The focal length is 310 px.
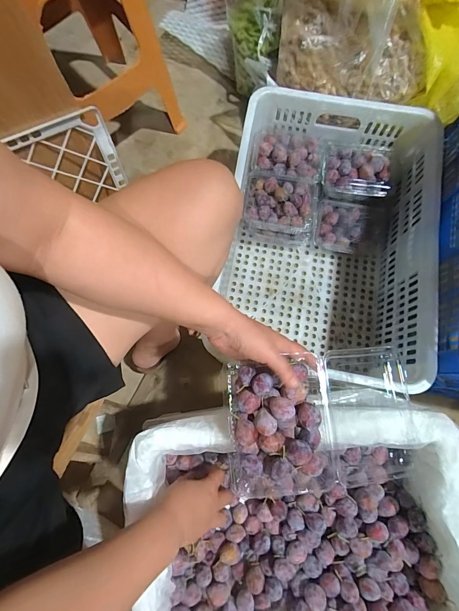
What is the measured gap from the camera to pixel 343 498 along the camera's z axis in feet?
1.602

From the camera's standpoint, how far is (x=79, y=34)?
1.048m

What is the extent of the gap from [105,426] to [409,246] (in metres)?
0.815

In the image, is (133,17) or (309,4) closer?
(133,17)

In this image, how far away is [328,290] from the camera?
32.29 inches

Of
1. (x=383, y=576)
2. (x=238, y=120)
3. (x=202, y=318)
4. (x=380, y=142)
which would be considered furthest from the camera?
(x=238, y=120)

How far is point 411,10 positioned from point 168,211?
76.1cm

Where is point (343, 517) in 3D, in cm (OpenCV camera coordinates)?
(17.7, 33.0, 48.4)

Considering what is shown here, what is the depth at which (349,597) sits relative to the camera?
0.461 m

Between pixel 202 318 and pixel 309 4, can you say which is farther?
pixel 309 4

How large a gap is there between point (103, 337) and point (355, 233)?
2.158 ft

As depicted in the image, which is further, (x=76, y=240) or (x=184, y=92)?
(x=184, y=92)

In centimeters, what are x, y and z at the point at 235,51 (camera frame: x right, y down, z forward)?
(1.8, -72.1, 88.1)

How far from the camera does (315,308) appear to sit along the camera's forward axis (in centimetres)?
80.8

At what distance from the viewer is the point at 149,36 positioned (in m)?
0.670

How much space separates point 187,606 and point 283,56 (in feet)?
3.717

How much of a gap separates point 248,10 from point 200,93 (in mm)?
245

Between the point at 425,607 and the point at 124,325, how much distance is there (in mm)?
607

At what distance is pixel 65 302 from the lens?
0.369 meters

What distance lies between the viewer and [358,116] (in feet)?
2.357

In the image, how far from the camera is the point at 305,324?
798 mm

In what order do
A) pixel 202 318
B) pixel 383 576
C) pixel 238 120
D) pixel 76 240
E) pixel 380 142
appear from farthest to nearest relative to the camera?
pixel 238 120
pixel 380 142
pixel 383 576
pixel 202 318
pixel 76 240

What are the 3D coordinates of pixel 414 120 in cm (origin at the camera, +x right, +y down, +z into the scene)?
(41.9, -41.9, 70.4)
